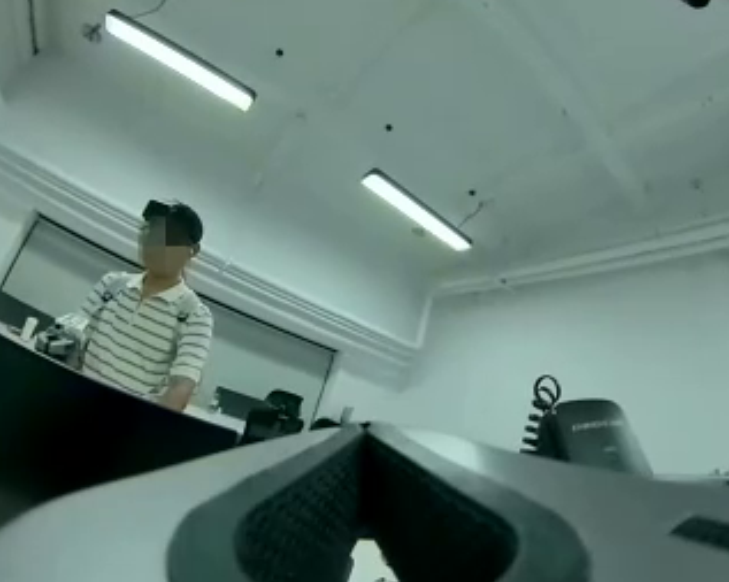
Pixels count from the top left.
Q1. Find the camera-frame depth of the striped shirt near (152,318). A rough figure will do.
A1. 1.1 metres

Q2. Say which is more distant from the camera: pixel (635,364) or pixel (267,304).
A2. Pixel (267,304)

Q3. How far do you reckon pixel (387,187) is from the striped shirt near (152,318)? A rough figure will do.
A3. 1.9 metres

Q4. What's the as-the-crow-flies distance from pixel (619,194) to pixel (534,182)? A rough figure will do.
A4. 0.8 metres

